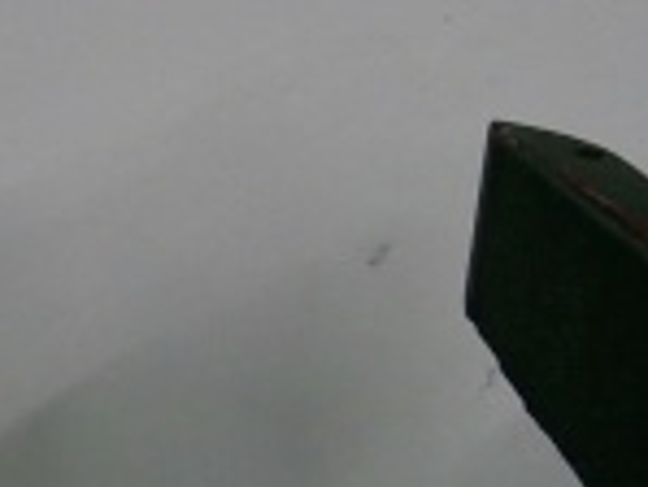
point (645, 110) depth from viewpoint: 0.172 m
more distant: point (128, 36) or point (524, 202): point (128, 36)
lens-to-point (641, 67) distance: 0.178 m
Euclidean point (128, 36)–point (645, 110): 0.088 m
point (110, 289) range from camera: 0.131 m
point (2, 484) depth from viewpoint: 0.113 m
